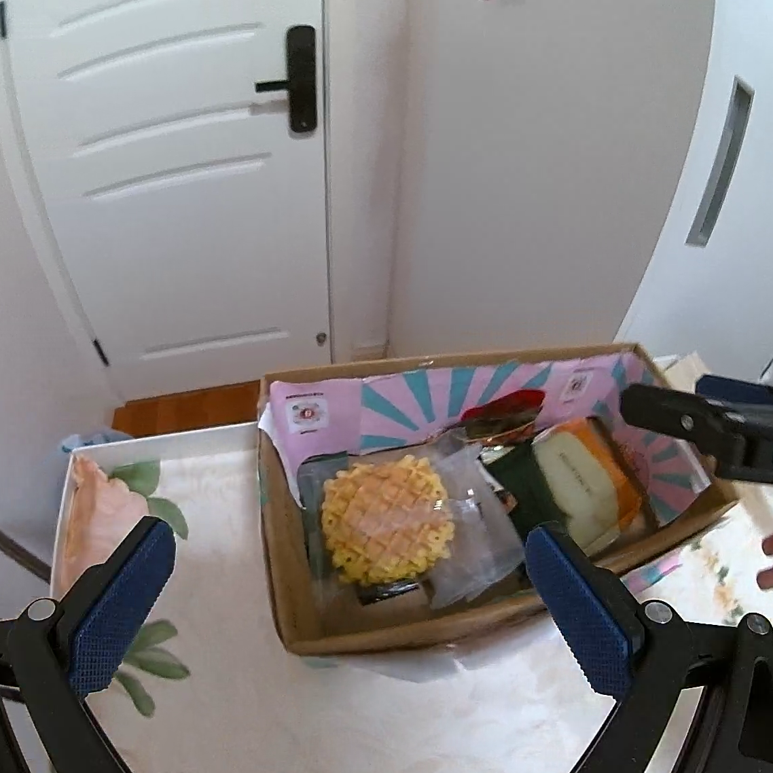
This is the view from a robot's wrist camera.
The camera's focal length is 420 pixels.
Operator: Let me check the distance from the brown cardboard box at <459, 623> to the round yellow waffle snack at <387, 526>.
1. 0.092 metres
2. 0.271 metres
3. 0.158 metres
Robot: 1
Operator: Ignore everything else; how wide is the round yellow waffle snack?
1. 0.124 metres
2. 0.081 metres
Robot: 2
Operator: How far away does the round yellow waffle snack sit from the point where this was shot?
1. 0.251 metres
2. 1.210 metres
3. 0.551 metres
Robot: 1
